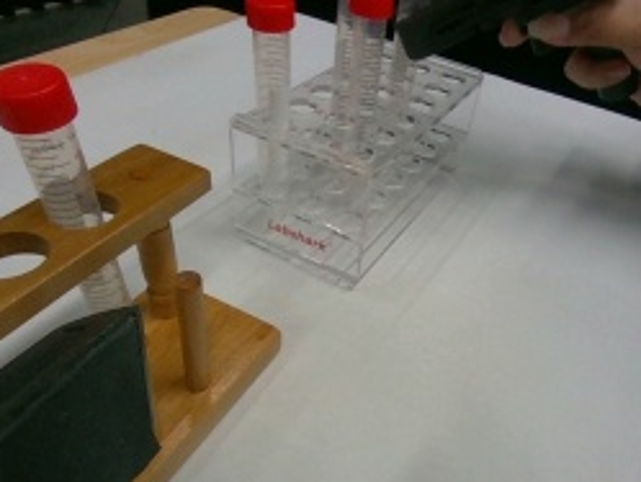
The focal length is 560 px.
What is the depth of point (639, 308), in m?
0.317
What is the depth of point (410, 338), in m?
0.281
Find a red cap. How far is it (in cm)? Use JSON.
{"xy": [27, 88], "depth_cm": 14.8}
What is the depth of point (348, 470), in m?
0.225
